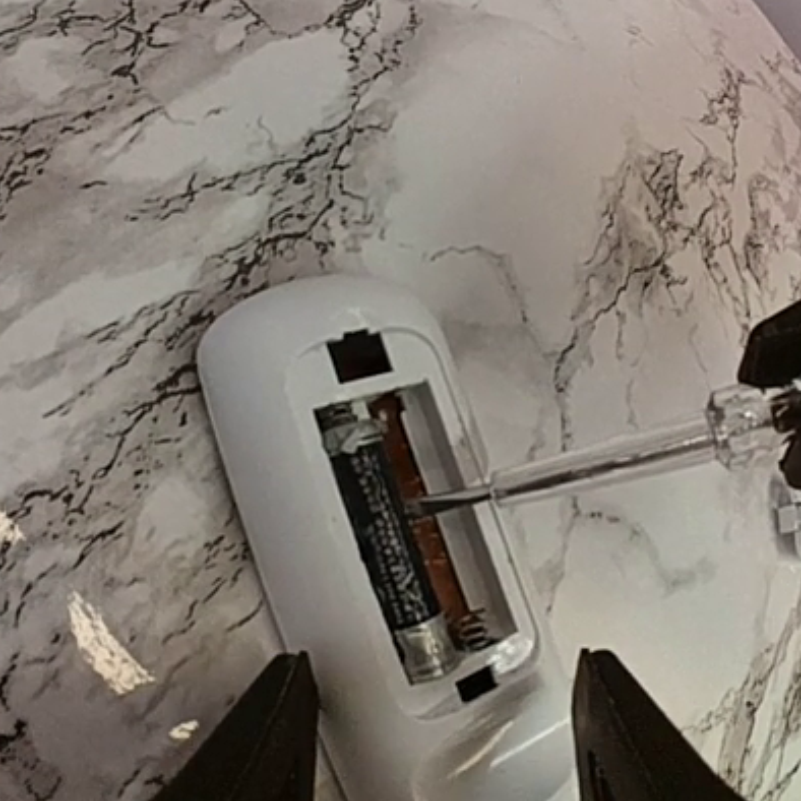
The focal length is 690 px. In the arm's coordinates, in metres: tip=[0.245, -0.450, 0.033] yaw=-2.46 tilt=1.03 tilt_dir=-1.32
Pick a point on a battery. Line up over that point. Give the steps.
Battery: pixel (350, 436)
Going straight down, the gripper lands at: (433, 685)
Gap right in the image ≈ -0.015 m
Gap up in the image ≈ 0.038 m
Image right, in the arm's axes = (cos(yaw), sin(yaw)) = (cos(-2.46), sin(-2.46)) = (-0.777, -0.630)
Image up, in the arm's axes = (-sin(yaw), cos(yaw)) = (0.630, -0.777)
Move = gap right · image right + gap up · image up = -0.015 · (-0.777, -0.630) + 0.038 · (0.630, -0.777) = (0.036, -0.020) m
Target = tip + move = (0.245, -0.450) + (0.036, -0.020) = (0.281, -0.470) m
Distance to move = √(0.036² + (-0.020)²) = 0.041 m
Lined up already (within 0.02 m)? 0.041 ≥ 0.02, so no
